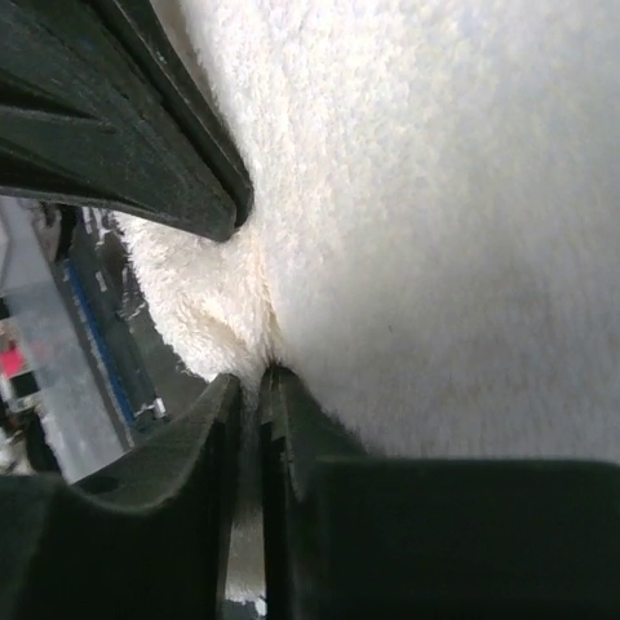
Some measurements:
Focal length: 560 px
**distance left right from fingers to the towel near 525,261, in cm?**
right: 4.4

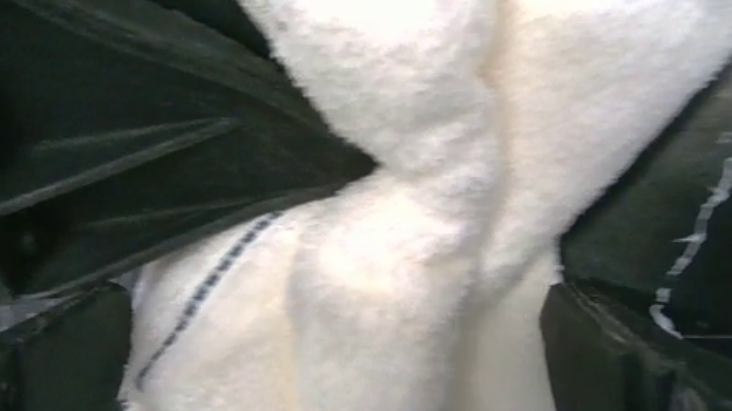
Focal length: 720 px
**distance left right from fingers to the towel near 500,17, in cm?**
right: 2.9

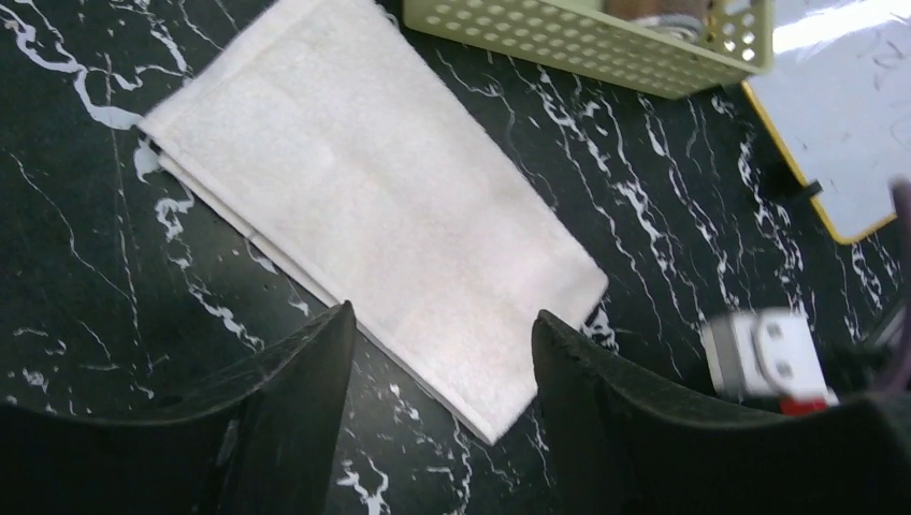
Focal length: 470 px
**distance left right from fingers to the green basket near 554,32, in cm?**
right: 7.4

